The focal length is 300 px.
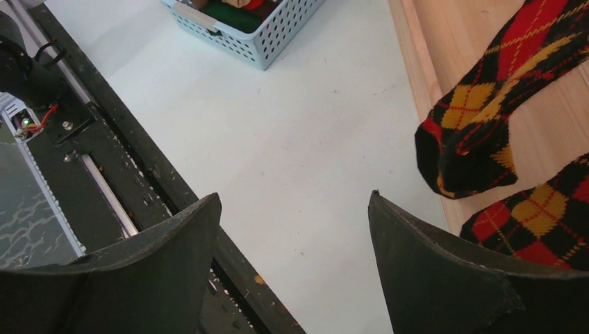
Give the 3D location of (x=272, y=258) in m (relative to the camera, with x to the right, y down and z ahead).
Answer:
(-0.030, 0.113, 0.369)

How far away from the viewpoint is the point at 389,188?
0.383m

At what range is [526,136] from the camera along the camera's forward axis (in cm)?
38.1

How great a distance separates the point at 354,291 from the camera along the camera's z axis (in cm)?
34.5

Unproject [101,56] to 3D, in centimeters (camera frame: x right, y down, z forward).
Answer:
(-34.8, -19.6, 52.7)

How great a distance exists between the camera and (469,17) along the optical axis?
1.494ft

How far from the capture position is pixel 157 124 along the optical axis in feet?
1.516

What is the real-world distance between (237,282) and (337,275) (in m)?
0.122

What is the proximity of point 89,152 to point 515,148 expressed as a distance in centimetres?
60.2

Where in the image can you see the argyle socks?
(486, 111)

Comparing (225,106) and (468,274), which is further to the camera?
(225,106)

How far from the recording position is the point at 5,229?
1.375 ft

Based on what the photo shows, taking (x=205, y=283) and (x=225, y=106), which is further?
(x=225, y=106)

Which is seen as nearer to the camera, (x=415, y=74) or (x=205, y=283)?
(x=205, y=283)

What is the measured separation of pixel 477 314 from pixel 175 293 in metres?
0.082

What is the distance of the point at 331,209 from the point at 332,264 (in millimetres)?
67

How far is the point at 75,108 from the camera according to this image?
476mm

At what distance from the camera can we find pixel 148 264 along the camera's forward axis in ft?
0.247
